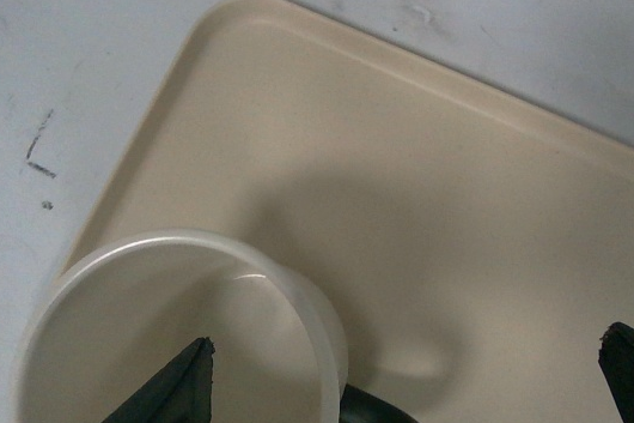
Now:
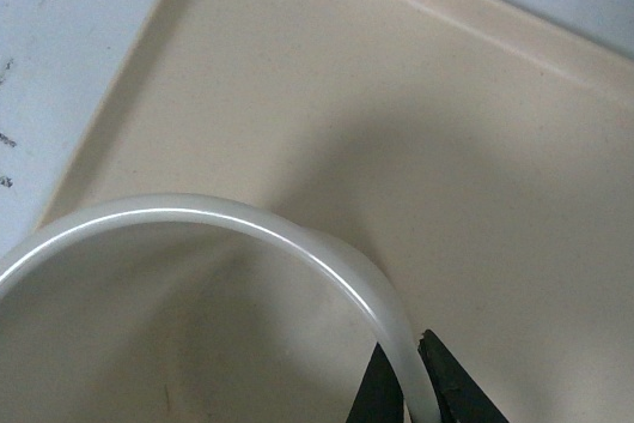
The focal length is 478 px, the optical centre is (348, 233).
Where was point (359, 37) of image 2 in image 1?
[325, 87]
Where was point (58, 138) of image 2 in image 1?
[90, 169]
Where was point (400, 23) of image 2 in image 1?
[354, 76]
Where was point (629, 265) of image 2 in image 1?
[530, 242]
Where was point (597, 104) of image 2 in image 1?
[499, 129]
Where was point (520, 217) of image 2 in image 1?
[450, 212]
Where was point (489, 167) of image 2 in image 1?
[425, 177]
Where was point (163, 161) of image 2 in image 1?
[176, 183]
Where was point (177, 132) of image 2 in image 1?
[187, 161]
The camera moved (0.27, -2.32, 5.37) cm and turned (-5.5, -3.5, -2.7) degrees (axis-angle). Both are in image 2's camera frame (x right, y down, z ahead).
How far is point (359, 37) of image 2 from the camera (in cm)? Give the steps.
In image 1: (325, 87)
Lens distortion: small
With the camera's turn undone = (325, 87) rotated by (5.5, 3.5, 2.7) degrees = (362, 35)
Disparity in x = 362 − 359 = 3 px, too small to triangulate
Estimated depth ≈ 17.7 cm
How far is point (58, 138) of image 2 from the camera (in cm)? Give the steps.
In image 1: (90, 169)
Lens distortion: small
With the camera's turn undone = (90, 169) rotated by (5.5, 3.5, 2.7) degrees = (126, 113)
Disparity in x = 126 − 58 = 68 px
Pixels from centre = 126 − 348 = -222 px
Depth = (focal length × move right − pixels from centre × move ahead) / disparity = (478 × 0.27 − (-222) × 5.37) / 68 = (129.06 − (-1192.14)) / 68 = 1321.2 / 68 = 19.4 cm
